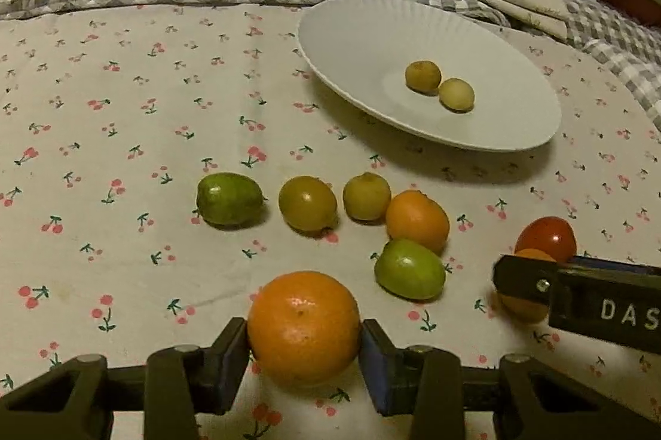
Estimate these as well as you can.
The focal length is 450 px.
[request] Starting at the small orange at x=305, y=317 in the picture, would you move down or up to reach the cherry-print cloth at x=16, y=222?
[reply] Up
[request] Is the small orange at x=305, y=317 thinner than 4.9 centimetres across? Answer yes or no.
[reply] Yes
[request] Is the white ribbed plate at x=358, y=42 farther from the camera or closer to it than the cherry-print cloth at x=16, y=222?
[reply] Farther
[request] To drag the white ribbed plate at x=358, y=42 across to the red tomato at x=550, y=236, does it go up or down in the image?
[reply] Down
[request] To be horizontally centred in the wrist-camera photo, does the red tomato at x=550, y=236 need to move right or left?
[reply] Left
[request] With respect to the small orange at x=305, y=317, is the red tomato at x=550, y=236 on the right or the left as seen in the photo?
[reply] Right
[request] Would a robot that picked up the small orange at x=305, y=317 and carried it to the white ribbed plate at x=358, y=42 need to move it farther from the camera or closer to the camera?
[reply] Farther
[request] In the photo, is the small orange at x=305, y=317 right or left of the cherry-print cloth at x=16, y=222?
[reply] Right
